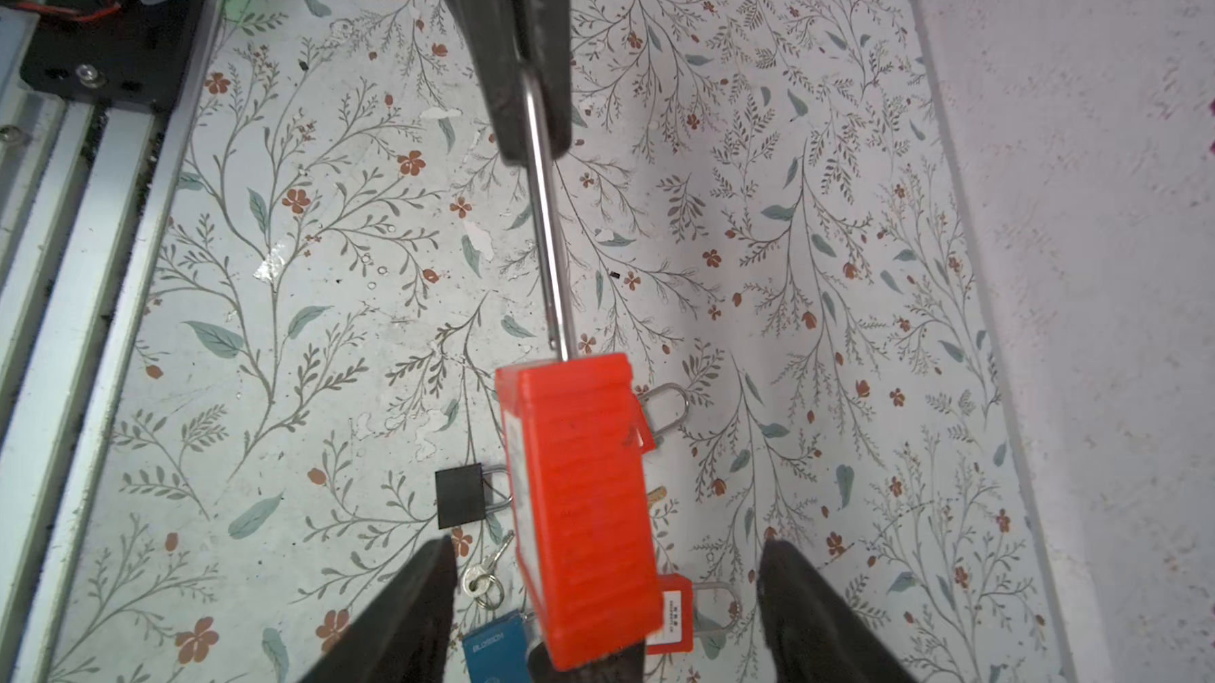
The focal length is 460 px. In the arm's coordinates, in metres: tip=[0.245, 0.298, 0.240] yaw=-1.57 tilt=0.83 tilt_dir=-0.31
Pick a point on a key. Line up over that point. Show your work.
Key: pixel (475, 571)
Spot straight below the gripper: (605, 565)
Offset right in the image ≈ -0.010 m
Offset up in the image ≈ -0.041 m
Image right, in the arm's axes = (cos(yaw), sin(yaw)) = (cos(-1.57), sin(-1.57)) = (0.001, -1.000)
Image up, in the arm's axes = (-sin(yaw), cos(yaw)) = (1.000, 0.001)
Move = offset right × image right + offset up × image up = -0.010 × (0.001, -1.000) + (-0.041) × (1.000, 0.001) = (-0.041, 0.010) m
Target = tip + move = (0.245, 0.298) + (-0.041, 0.010) = (0.204, 0.308) m
Distance to move = √((-0.041)² + 0.010²) = 0.042 m
Lined up already (within 0.02 m)? 0.042 ≥ 0.02, so no
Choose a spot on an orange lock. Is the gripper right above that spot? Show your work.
Orange lock: pixel (580, 439)
Spot straight below the gripper: (605, 565)
Offset right in the image ≈ -0.012 m
Offset up in the image ≈ 0.023 m
Image right, in the arm's axes = (cos(yaw), sin(yaw)) = (cos(-1.57), sin(-1.57)) = (0.001, -1.000)
Image up, in the arm's axes = (-sin(yaw), cos(yaw)) = (1.000, 0.001)
Move = offset right × image right + offset up × image up = -0.012 × (0.001, -1.000) + 0.023 × (1.000, 0.001) = (0.023, 0.012) m
Target = tip + move = (0.245, 0.298) + (0.023, 0.012) = (0.268, 0.310) m
Distance to move = √(0.023² + 0.012²) = 0.026 m
Lined up (within 0.02 m)? 0.026 ≥ 0.02, so no
